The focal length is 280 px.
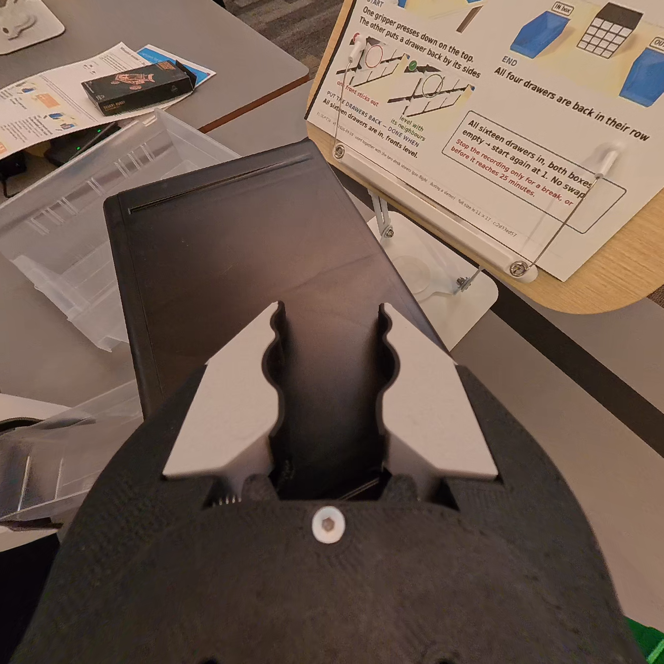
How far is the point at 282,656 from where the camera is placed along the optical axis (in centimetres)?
3.7

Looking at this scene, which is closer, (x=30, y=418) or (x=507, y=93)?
(x=30, y=418)

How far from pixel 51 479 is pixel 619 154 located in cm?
45.6

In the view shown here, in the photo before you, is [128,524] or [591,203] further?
[591,203]

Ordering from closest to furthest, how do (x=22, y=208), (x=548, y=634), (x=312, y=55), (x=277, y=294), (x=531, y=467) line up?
(x=548, y=634) → (x=531, y=467) → (x=277, y=294) → (x=22, y=208) → (x=312, y=55)

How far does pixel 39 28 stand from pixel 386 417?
1222 mm

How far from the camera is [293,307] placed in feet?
0.529

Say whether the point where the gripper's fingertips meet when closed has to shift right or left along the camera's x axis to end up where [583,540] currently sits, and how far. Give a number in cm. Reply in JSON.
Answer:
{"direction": "right", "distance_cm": 4.6}

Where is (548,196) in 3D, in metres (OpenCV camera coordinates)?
(0.162, -0.101, 0.208)

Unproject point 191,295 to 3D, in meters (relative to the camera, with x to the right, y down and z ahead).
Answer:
(-0.084, -0.022, 0.165)

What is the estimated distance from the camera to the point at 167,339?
0.155 meters

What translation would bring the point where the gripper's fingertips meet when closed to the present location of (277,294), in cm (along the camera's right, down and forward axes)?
(-3.3, -0.8, 1.3)

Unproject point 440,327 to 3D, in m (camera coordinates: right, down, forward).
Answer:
(0.149, -0.006, 0.382)

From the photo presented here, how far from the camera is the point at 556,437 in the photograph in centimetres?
33.2

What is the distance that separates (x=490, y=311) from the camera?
0.394m

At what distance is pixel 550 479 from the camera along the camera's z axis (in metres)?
0.061

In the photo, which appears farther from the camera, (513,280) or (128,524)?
(513,280)

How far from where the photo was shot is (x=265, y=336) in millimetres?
105

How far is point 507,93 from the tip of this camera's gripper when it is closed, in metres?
0.217

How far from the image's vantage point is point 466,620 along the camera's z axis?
0.040 metres

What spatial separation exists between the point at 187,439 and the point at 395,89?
31.1cm

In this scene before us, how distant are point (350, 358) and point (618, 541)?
15.14 inches

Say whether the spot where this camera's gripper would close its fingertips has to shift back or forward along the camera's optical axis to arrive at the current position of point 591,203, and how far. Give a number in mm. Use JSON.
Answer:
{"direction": "forward", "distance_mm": 46}

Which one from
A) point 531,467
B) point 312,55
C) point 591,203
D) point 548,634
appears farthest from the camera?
point 312,55

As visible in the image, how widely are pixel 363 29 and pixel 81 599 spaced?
1.238ft

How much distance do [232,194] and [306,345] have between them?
12.7 centimetres

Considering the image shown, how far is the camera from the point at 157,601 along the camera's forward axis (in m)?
0.041
